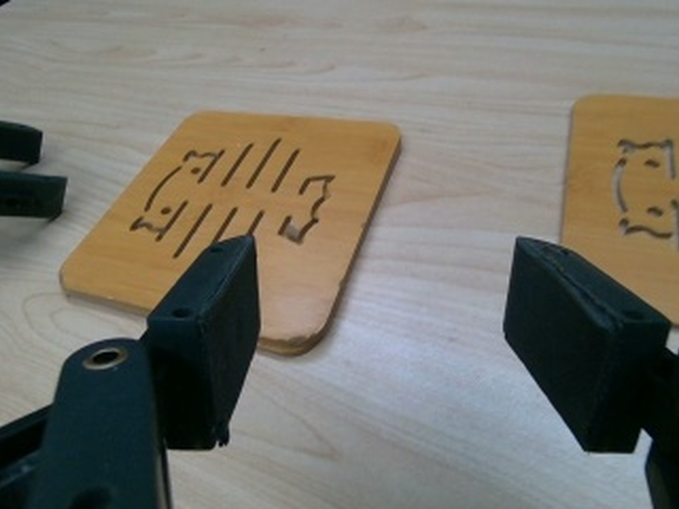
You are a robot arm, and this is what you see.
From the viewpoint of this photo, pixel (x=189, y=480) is 15.8 cm away.
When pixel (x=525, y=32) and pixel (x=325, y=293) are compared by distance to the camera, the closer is pixel (x=325, y=293).
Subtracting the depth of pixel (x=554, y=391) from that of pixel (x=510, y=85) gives 18.5 cm.
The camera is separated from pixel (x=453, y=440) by 15.2 cm.
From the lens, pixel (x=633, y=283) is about 17.4 cm away.
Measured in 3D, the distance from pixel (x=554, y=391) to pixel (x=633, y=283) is 11.6 cm.
